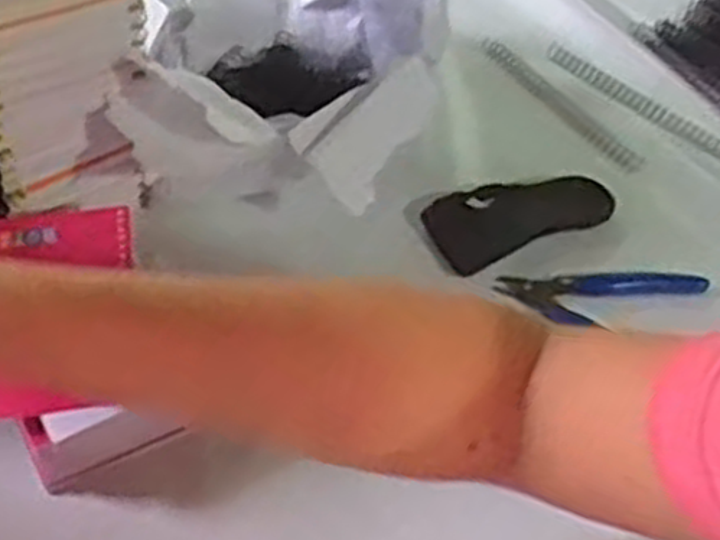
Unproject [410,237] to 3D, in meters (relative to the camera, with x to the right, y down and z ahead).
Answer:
(0.031, -0.020, 0.649)

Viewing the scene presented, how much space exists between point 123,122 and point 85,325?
0.267 m

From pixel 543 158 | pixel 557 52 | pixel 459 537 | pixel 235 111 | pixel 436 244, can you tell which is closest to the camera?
pixel 459 537

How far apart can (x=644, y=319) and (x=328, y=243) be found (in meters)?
0.197

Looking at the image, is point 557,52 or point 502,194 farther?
point 557,52

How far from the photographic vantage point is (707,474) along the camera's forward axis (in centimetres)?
31.4

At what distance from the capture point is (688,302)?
63.4 centimetres

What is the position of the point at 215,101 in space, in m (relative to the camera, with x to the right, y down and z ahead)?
(-0.078, -0.091, 0.573)

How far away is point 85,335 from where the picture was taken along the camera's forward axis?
312 mm

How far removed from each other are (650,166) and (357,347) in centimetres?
41.2

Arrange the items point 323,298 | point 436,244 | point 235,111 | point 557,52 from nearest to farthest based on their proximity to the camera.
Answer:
point 323,298
point 235,111
point 436,244
point 557,52

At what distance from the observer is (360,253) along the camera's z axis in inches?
25.68

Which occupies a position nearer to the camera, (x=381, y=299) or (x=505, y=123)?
(x=381, y=299)

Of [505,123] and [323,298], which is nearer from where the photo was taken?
[323,298]

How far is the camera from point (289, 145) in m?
0.579

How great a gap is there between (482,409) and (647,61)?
0.474 metres

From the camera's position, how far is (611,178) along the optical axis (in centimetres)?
69.2

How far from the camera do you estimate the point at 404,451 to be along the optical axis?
37.2cm

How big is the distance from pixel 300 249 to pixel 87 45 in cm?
17.8

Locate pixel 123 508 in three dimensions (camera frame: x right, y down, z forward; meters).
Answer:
(-0.118, 0.119, 0.524)

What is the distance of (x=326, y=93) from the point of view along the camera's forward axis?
723 mm

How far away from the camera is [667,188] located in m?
0.691

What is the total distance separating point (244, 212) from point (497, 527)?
0.837 ft
